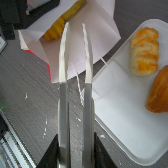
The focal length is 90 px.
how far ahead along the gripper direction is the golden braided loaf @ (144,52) Roughly 16.8 cm.
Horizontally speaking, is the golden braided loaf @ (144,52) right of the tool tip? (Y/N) Y.
